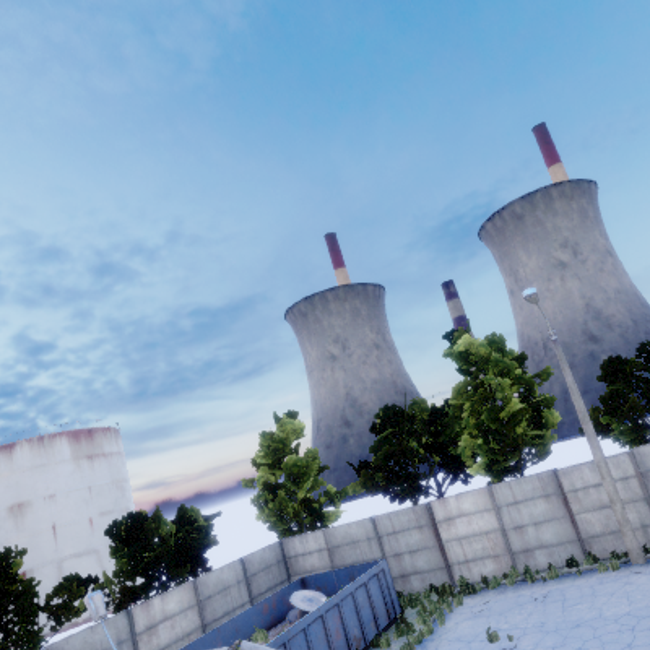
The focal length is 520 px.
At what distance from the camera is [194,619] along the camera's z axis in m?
21.0

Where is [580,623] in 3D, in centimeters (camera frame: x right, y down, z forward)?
(752, 878, 1406)

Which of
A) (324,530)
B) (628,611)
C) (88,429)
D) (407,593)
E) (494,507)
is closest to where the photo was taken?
(628,611)

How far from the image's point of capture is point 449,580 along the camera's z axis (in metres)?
21.7

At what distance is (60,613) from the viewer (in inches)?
764

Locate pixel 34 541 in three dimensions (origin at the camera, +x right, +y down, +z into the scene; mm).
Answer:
(-25201, 19526, 48770)

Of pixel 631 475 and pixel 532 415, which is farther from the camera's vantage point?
pixel 532 415

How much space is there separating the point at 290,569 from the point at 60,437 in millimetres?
34833

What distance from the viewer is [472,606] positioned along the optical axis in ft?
60.7

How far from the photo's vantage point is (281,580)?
83.9 feet

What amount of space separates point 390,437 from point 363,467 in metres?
4.26

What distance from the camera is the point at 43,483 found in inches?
1986

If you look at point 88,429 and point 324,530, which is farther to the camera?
point 88,429

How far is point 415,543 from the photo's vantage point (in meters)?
22.7

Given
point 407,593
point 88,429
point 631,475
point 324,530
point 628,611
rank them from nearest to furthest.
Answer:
point 628,611
point 631,475
point 407,593
point 324,530
point 88,429

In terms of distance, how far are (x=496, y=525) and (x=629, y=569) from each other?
5.36m

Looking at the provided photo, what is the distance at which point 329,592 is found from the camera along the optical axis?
21.8 m

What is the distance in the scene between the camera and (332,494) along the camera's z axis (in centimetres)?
2808

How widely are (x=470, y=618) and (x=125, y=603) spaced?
1556 cm

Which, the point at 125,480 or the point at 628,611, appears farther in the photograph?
the point at 125,480

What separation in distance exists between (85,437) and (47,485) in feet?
17.0

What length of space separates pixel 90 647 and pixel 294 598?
7.00 metres

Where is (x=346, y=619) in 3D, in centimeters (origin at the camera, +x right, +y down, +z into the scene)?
(85, 1011, 1731)
